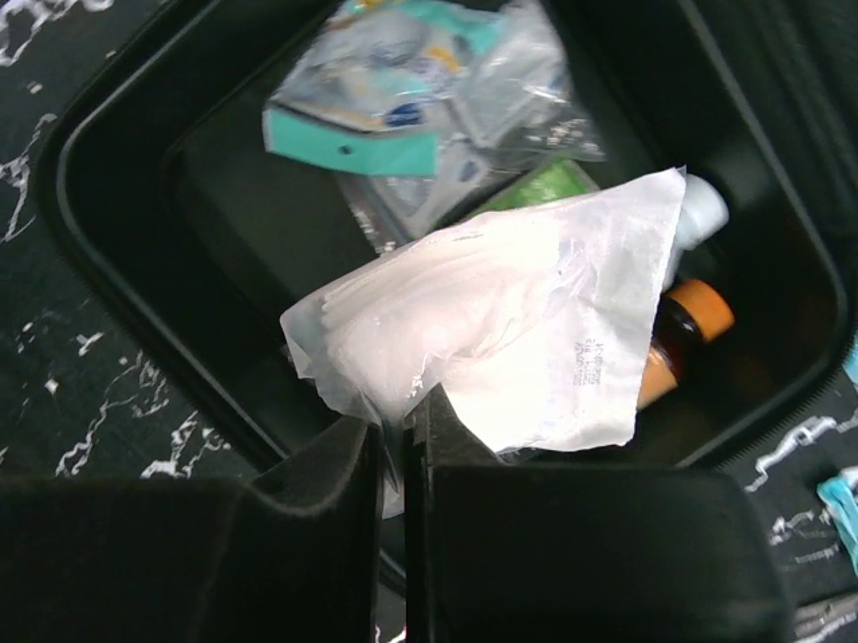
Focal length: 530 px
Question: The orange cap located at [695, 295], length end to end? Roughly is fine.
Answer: Roughly 1 inch.

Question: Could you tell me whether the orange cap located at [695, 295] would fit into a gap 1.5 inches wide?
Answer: Yep.

